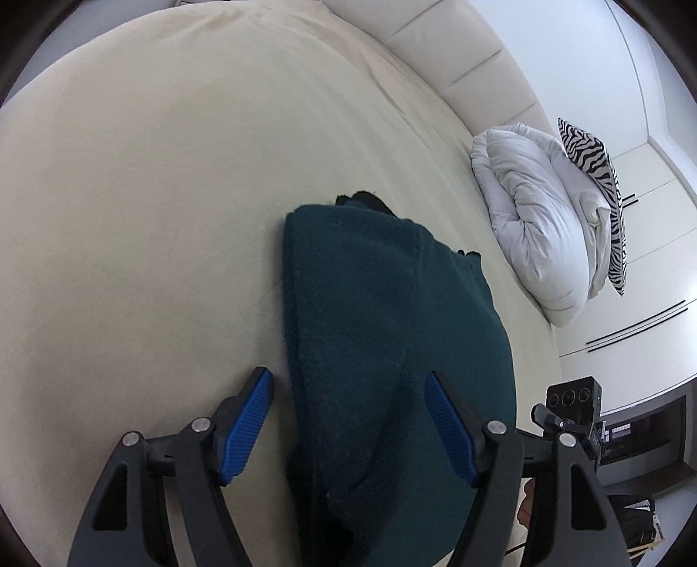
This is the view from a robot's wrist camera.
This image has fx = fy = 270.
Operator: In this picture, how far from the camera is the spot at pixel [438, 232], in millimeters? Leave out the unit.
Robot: 291
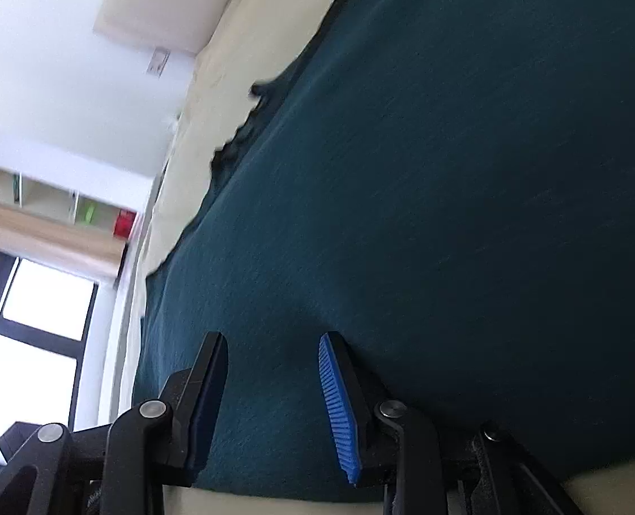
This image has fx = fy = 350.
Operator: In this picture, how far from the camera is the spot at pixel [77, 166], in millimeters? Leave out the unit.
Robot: 1606
